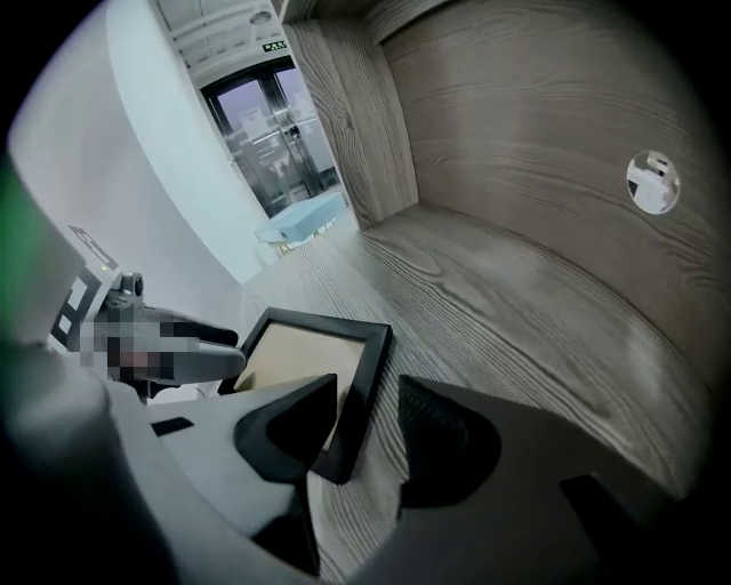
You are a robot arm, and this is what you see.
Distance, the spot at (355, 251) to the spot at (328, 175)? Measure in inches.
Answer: 125.9 inches.
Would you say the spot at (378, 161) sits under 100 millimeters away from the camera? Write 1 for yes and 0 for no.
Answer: 0
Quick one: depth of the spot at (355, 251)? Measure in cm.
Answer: 24.1 centimeters.
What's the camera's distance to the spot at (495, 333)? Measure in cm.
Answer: 11.3 centimeters.
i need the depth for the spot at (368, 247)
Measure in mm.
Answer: 240 millimeters.
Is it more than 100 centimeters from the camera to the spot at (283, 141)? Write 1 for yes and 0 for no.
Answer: 1
